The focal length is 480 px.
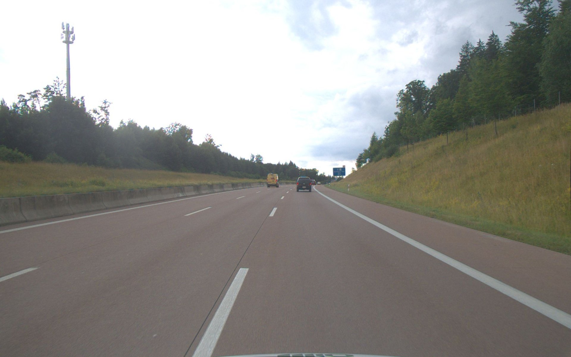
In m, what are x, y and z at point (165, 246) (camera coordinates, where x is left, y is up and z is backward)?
(2.80, -1.52, -10.77)

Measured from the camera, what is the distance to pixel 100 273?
25.1ft

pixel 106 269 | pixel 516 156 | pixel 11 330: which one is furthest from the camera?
pixel 516 156

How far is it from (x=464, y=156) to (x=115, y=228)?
34028mm

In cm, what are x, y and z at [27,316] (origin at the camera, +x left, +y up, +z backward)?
(290, -148, -530)

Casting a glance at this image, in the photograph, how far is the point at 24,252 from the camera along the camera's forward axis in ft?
32.2

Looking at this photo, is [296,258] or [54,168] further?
[54,168]

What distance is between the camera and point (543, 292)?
6.68m

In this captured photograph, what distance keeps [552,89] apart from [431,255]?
46.7 meters

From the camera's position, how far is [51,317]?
525 centimetres

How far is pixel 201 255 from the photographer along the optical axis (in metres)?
9.54

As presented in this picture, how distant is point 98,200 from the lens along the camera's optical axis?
74.5ft

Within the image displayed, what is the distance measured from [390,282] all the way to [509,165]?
24.0 m

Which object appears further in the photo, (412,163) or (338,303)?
(412,163)

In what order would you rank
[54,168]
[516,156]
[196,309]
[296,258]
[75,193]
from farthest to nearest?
1. [54,168]
2. [516,156]
3. [75,193]
4. [296,258]
5. [196,309]

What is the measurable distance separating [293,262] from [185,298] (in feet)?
10.1

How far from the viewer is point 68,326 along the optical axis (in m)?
4.99

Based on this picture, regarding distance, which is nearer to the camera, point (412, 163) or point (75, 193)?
point (75, 193)

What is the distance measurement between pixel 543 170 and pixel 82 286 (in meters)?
22.0

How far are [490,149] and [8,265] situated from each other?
121 feet

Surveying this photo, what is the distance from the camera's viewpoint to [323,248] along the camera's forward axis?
10768 millimetres

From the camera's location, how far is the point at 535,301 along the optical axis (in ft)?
20.1

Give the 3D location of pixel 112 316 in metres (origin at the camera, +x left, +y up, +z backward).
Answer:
(1.96, -1.48, -5.29)
